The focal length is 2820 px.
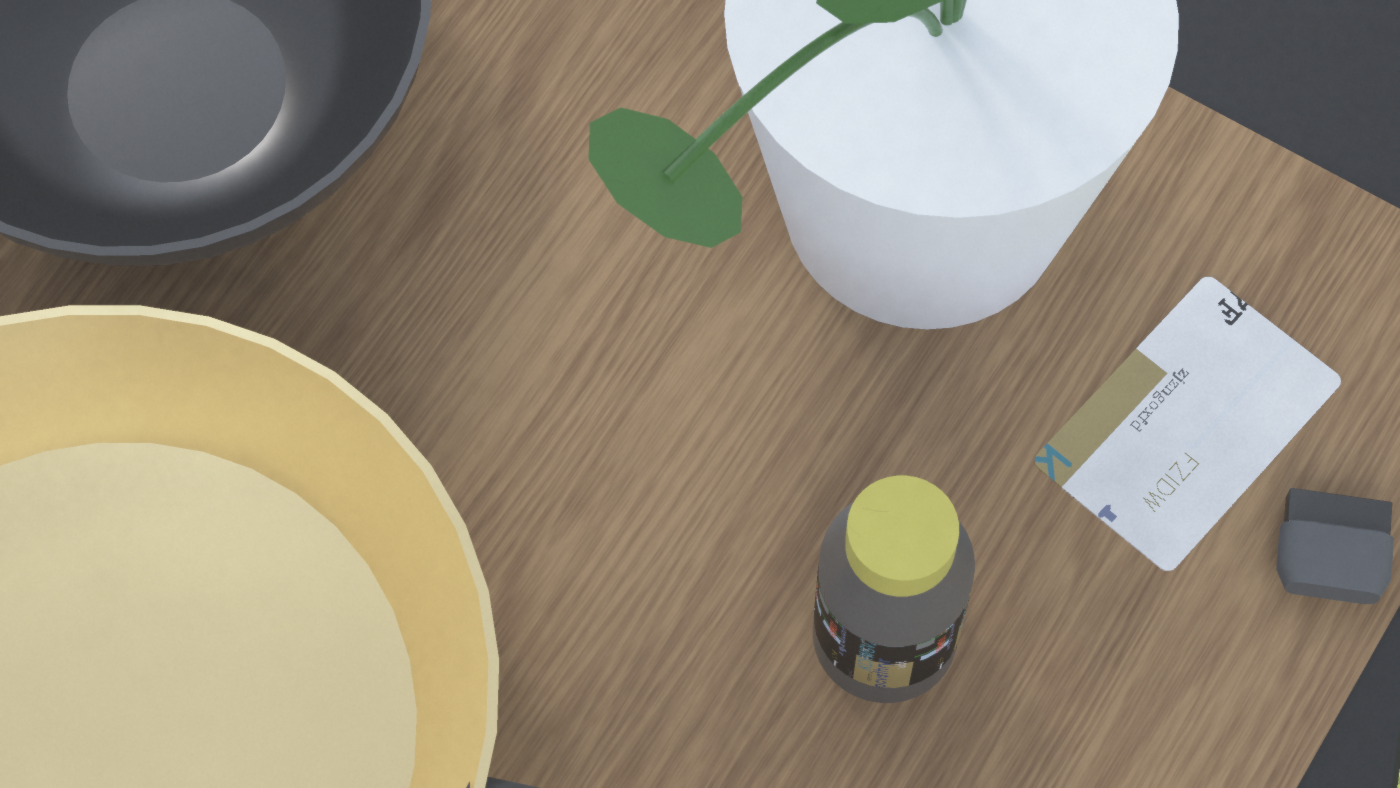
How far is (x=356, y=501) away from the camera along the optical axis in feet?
2.743

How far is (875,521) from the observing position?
0.756 m

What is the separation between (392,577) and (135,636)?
7.8 centimetres

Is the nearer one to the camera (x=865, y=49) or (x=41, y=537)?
(x=865, y=49)

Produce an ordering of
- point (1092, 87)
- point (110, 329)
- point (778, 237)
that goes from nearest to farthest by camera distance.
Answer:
point (1092, 87), point (110, 329), point (778, 237)

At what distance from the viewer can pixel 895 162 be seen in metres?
0.770

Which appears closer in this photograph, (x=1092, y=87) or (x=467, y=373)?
(x=1092, y=87)

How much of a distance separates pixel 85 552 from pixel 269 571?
56mm

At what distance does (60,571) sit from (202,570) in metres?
0.042

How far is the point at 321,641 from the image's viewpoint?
32.78 inches

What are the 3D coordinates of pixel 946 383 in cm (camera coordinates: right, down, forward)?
(7.6, -0.3, 86.9)

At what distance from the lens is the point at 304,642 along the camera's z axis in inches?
32.78

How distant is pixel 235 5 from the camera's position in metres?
0.919

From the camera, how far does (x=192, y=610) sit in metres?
0.837

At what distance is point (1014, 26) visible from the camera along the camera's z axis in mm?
787

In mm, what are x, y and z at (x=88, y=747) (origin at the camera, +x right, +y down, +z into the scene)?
(-178, 103, 820)

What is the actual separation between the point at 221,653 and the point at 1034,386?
0.849 ft
